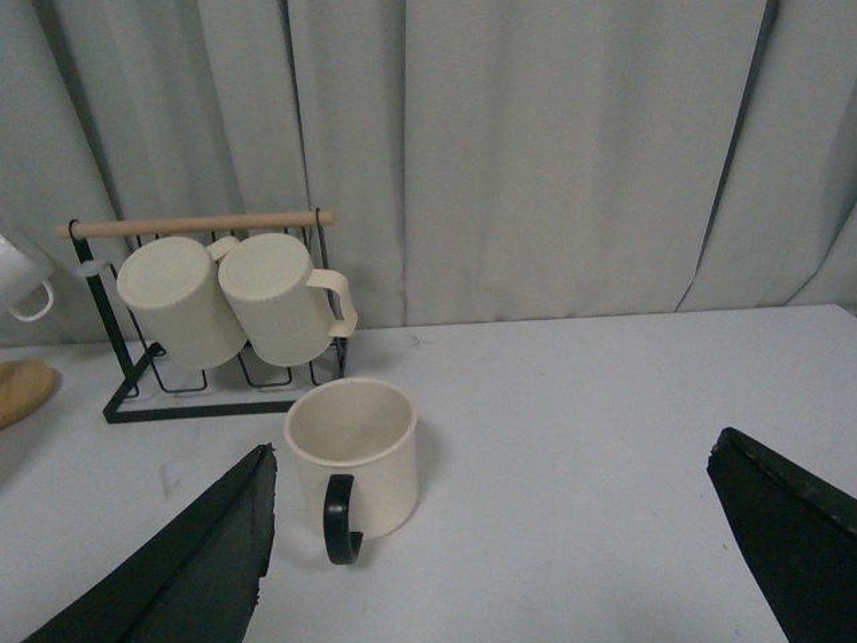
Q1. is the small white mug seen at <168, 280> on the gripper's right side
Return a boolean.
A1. false

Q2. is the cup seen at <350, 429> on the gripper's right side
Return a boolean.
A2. false

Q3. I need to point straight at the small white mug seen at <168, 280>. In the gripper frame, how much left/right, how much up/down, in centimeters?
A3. left: 21.0 cm and down: 10.3 cm

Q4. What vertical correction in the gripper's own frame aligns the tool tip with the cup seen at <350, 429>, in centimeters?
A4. down: 21.9 cm

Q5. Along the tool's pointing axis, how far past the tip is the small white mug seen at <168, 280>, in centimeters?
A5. 29.5 cm

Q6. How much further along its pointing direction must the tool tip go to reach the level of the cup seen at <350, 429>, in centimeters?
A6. 25.8 cm

